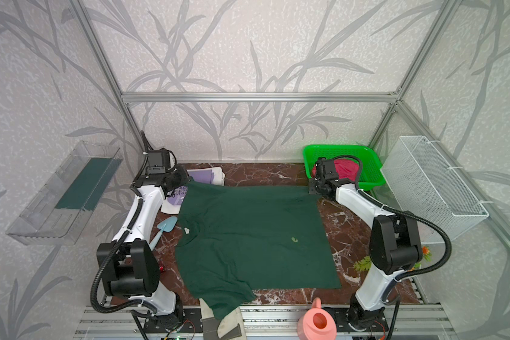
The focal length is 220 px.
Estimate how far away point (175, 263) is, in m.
0.879
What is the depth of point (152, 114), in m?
1.057
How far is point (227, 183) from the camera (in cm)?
115.0
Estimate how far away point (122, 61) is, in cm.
87.2
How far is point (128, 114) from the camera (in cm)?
101.4
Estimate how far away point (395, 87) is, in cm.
96.0
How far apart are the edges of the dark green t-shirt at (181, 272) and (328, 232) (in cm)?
63.0
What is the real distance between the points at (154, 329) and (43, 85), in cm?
81.1
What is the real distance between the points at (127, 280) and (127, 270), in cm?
2.0
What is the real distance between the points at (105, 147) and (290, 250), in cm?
85.0
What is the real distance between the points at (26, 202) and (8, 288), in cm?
20.9
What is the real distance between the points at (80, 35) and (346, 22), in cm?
92.6
